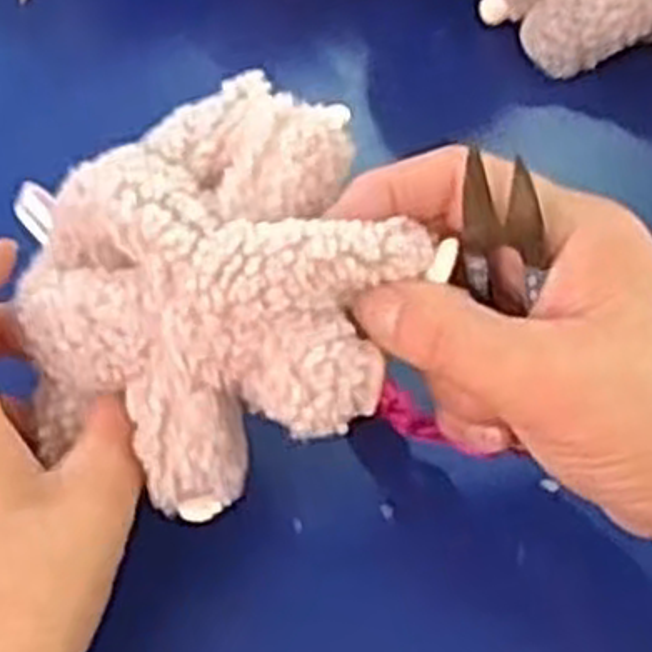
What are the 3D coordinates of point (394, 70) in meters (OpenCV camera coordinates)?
(0.028, -0.107, 0.508)

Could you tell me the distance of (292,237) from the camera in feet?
1.070

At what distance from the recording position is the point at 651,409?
31.2 centimetres

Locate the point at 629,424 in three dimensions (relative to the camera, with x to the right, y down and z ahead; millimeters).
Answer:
(75, 24, 312)

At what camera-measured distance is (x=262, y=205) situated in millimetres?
342

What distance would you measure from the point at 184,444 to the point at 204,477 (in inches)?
0.44

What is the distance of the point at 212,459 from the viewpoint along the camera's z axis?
0.347 m

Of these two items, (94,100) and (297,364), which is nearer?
(297,364)

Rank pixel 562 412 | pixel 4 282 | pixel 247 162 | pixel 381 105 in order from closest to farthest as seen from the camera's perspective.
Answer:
pixel 562 412
pixel 247 162
pixel 4 282
pixel 381 105

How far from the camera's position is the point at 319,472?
404mm

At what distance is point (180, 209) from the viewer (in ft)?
1.128

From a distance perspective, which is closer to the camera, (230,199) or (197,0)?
(230,199)

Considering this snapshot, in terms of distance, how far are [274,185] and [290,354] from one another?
1.92 inches

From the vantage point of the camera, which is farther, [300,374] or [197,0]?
[197,0]

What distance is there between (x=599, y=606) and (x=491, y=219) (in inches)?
5.29

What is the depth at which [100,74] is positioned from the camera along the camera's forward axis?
1.717 ft

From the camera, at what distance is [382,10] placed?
1.693 ft

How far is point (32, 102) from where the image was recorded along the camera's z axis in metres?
0.518

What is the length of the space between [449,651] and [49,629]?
0.414 ft

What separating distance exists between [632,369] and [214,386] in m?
0.114

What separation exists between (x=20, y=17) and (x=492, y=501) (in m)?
0.303

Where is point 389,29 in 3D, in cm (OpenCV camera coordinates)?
(2.6, -12.5, 51.3)

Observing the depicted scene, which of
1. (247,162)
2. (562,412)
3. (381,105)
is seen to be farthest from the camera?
(381,105)
